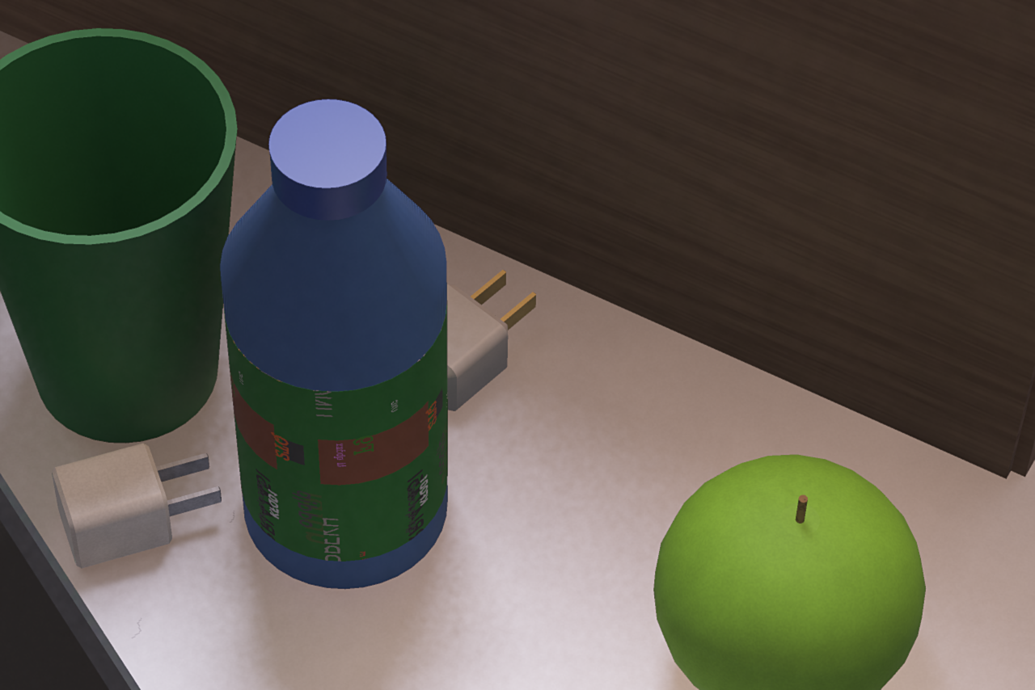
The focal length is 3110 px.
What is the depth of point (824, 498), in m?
0.850
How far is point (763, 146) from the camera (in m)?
0.884
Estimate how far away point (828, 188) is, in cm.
88.3
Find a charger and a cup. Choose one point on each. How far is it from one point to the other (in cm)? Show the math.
Charger: pixel (123, 502), depth ≈ 89.9 cm
Cup: pixel (107, 171), depth ≈ 93.1 cm
Offset across the image ≈ 9.8 cm
Depth offset = 93.1 − 89.9 = 3.2 cm
Straight-line distance = √(offset across the image² + depth offset²) = √(9.8² + 3.2²) = 10.3 cm
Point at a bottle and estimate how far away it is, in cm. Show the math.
Pixel: (338, 356)
Opposite edges: (228, 353), (446, 334)
Apparent size = √((446 − 228)² + (353 − 334)²) = 219 px
Physical size ≈ 6.0 cm
Distance = focal length × physical size ÷ apparent size = 3110 × 6.0 ÷ 219 = 85.2 cm
